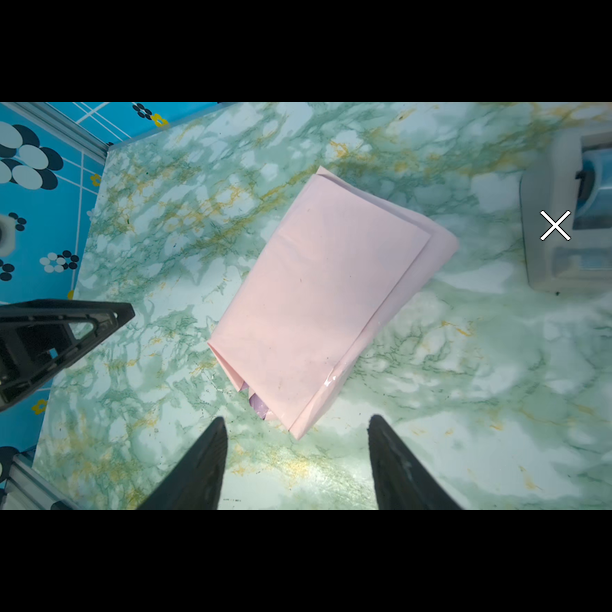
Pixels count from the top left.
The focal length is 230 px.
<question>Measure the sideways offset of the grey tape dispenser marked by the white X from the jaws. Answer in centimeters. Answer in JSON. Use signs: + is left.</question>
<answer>{"left_cm": -21.0}</answer>
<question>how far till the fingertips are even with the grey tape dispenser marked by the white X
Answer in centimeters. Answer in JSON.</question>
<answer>{"result_cm": 12.8}</answer>
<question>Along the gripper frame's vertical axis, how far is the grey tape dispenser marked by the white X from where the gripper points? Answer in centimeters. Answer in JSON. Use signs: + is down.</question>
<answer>{"down_cm": -5.0}</answer>
